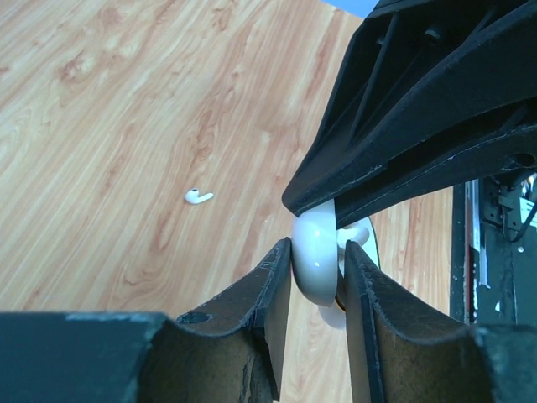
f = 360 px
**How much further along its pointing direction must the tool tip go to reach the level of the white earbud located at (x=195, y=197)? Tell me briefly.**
19.6 cm from the fingertips.

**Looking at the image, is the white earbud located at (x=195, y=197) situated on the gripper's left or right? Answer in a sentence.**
Pretty sure it's left.

